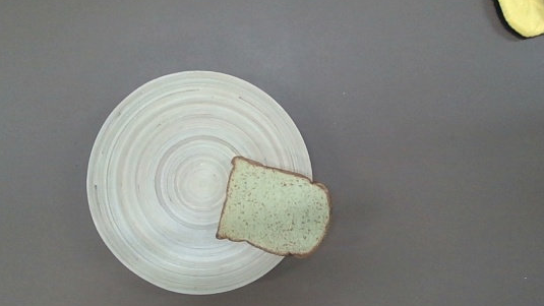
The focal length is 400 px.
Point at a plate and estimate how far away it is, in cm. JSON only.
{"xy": [167, 144], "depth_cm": 53.9}
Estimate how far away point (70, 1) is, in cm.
52.2
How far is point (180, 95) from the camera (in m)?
0.518
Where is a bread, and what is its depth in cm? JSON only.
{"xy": [276, 210], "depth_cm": 51.1}
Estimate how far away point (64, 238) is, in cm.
56.1
